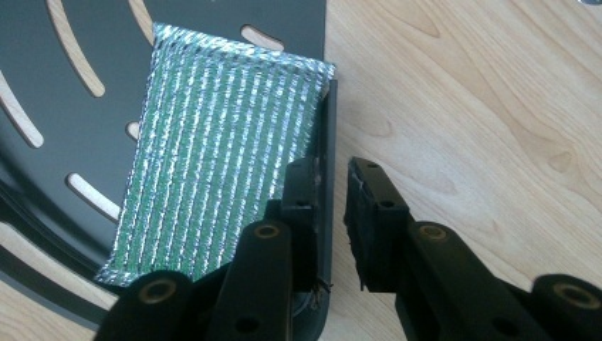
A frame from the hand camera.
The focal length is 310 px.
what is distance of the tray seen at [77, 142] to the camera
Use meters.
0.161

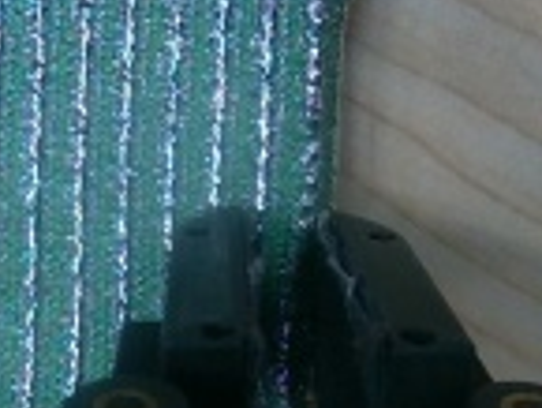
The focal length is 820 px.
what is distance of the surface at [364, 196] to the camera
Use meters.
0.112

